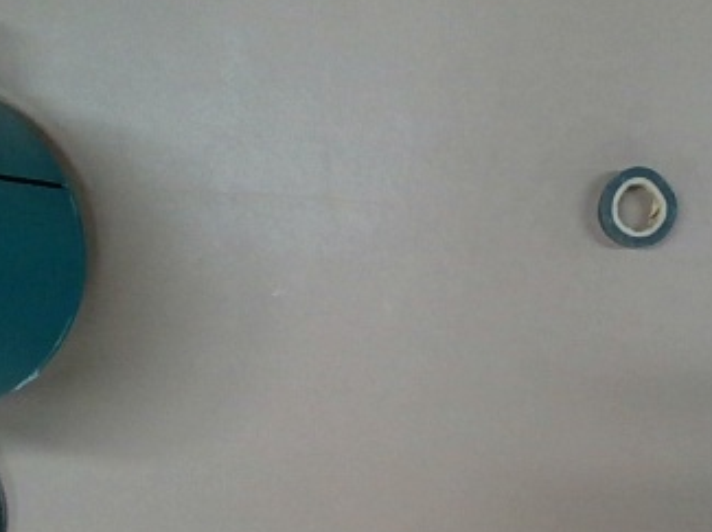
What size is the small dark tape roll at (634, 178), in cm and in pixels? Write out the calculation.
True size ≈ 5.4 cm
Edge pixels: (638, 167), (638, 246)
Size in pixels = 246 - 167 = 79 px
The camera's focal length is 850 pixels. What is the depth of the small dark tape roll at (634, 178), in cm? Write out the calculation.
Depth = focal length · true size / size in pixels = 850 · 5.4 / 79 = 58.1 cm
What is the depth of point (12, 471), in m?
0.642
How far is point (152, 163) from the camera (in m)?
0.603
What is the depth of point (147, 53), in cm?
59.2
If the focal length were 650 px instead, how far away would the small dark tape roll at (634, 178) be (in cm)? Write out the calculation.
Depth = focal length · true size / size in pixels = 650 · 5.4 / 79 = 44.4 cm
